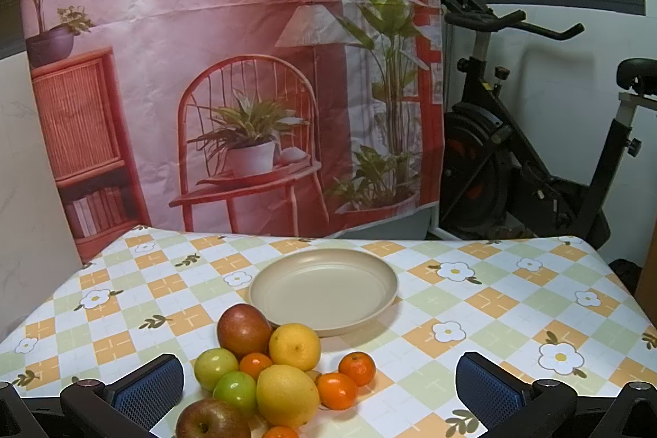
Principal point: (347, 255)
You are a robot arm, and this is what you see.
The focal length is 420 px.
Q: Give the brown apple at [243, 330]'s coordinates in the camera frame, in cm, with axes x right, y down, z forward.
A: (-8.1, 7.7, 43.5)
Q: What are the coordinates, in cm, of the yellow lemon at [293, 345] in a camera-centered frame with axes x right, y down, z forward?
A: (-2.6, 8.8, 41.3)
